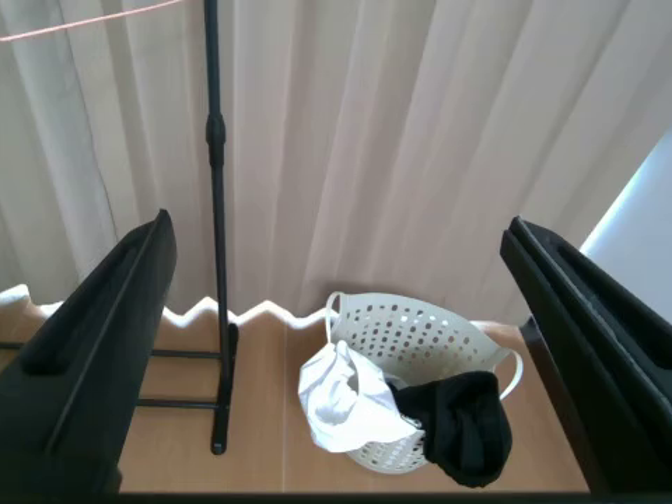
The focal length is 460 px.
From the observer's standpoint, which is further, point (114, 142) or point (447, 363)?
point (447, 363)

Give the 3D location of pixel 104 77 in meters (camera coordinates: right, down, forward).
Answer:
(-0.498, -0.375, 0.943)

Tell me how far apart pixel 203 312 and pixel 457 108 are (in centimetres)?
98.8

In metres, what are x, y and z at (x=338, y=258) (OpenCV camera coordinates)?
(0.006, 0.019, 1.362)

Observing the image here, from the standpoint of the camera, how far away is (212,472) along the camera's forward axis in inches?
44.44

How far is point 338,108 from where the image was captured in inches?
39.28

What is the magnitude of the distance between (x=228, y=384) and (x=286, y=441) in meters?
0.227

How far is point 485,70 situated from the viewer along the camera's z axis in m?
0.964

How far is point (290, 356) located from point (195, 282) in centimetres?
37.7

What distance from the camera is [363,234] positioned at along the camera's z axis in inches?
50.62

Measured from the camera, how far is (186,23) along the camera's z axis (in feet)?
2.881

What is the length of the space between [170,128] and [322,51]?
1.262 feet

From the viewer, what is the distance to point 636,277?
118.0 centimetres

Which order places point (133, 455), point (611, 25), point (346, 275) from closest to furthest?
point (611, 25), point (133, 455), point (346, 275)

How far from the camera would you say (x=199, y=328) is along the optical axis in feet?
4.715

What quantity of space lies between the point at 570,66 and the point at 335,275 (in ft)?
2.641

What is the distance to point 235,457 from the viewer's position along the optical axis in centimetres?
116.8

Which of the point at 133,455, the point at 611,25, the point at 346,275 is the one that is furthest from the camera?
the point at 346,275

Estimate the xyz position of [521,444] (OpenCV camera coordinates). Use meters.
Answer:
(0.539, 0.561, 1.345)

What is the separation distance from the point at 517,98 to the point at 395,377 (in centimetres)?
85.1

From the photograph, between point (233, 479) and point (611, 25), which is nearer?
point (611, 25)

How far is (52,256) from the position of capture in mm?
1238
